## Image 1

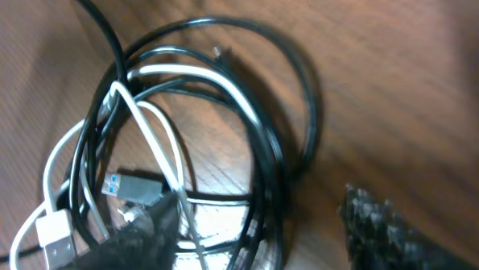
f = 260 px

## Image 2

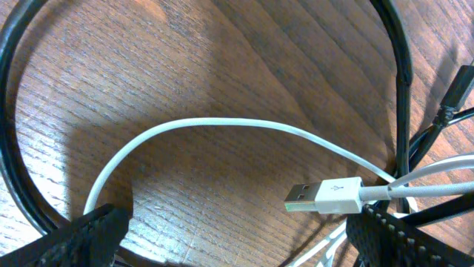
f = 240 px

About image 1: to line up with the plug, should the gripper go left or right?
Left.

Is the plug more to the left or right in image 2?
Right.

